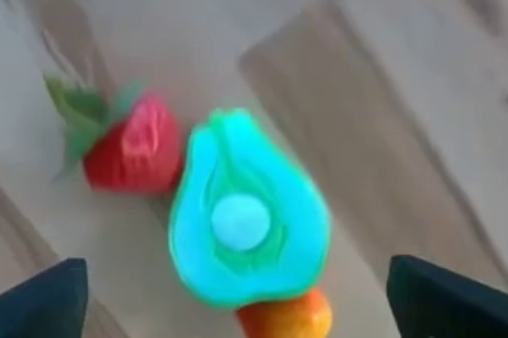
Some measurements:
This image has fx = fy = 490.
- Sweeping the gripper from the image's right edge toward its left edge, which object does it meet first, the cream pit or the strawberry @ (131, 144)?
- the cream pit
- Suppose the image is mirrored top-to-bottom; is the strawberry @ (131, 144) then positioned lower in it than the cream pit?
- yes
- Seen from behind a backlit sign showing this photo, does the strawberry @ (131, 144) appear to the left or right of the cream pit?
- right
